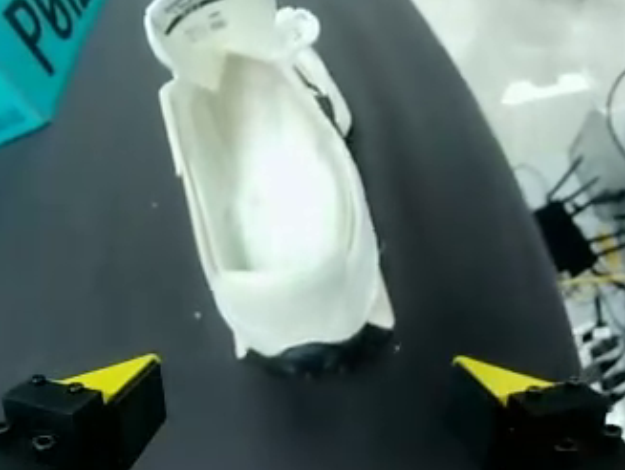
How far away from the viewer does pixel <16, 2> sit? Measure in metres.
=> 0.289 metres
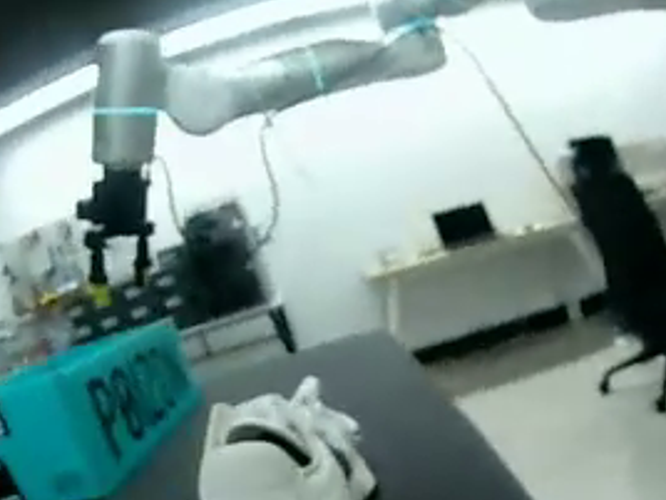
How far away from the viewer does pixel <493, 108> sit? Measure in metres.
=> 3.350 metres
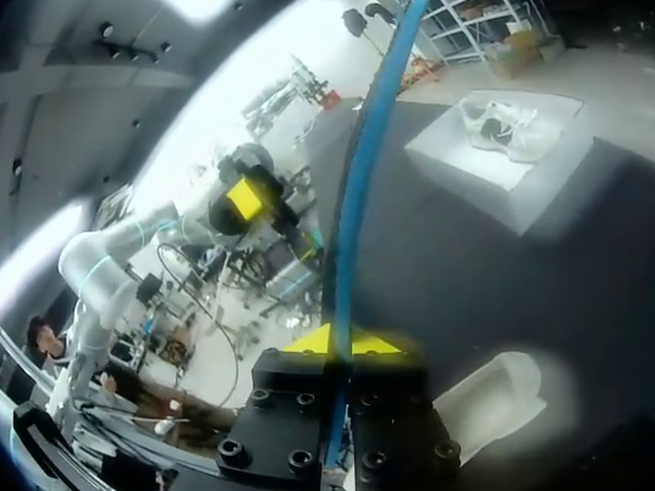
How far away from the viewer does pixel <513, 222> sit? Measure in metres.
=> 0.333 metres
